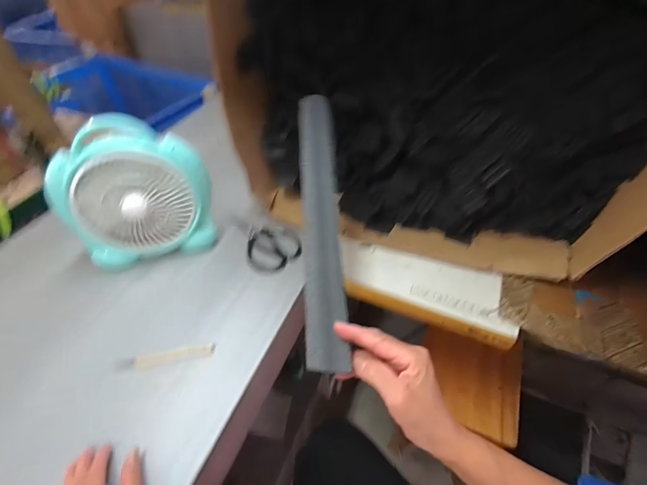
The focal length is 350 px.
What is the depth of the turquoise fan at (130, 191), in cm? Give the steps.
Opposite edges: (43, 190), (210, 190)
Physical size: about 29.1 cm
Size in the image = 210 - 43 = 167 px
Distance from the camera = focal length * physical size / size in the image = 350 * 29.1 / 167 = 61.0 cm
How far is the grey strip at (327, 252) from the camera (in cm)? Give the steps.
Opposite edges: (319, 95), (329, 373)
Physical size: about 35.4 cm
Size in the image = sqrt((329 - 319)^2 + (373 - 95)^2) = 278 px
Distance from the camera = focal length * physical size / size in the image = 350 * 35.4 / 278 = 44.6 cm
